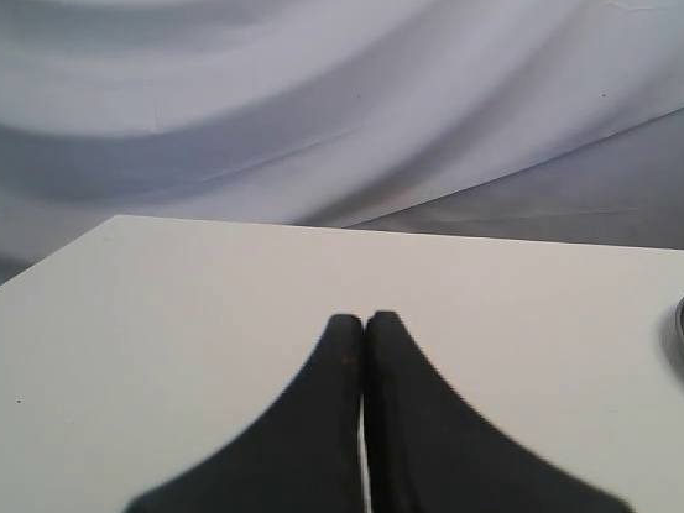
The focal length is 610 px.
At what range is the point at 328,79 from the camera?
3.772 ft

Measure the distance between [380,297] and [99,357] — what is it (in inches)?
10.18

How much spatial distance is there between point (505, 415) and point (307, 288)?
0.256m

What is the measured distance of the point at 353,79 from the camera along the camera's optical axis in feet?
3.755

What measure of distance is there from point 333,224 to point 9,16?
75.0cm

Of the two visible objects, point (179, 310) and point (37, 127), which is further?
point (37, 127)

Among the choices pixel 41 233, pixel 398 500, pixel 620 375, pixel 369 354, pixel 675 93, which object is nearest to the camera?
pixel 398 500

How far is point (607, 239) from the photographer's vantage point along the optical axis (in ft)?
3.938

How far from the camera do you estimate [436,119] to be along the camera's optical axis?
45.52 inches

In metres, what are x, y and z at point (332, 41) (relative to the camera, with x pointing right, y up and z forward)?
(-0.019, 0.403, 1.122)

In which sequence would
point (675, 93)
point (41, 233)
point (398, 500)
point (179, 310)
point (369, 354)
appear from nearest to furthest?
point (398, 500)
point (369, 354)
point (179, 310)
point (675, 93)
point (41, 233)

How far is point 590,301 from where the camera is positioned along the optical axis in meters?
0.579

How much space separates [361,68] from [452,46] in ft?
0.565

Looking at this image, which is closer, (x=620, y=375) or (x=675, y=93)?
(x=620, y=375)

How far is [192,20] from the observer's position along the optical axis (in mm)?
1145

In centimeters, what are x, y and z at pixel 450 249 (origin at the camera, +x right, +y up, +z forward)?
(12.6, 0.9, 69.9)

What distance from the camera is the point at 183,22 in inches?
45.22

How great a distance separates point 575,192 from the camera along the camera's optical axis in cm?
117.8

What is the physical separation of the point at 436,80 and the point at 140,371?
81.8 cm

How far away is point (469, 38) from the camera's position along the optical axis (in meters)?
1.090

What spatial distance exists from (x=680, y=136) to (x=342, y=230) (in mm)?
740

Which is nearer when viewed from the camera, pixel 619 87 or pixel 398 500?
pixel 398 500

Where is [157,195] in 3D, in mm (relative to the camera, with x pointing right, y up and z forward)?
(-388, 128, 1292)
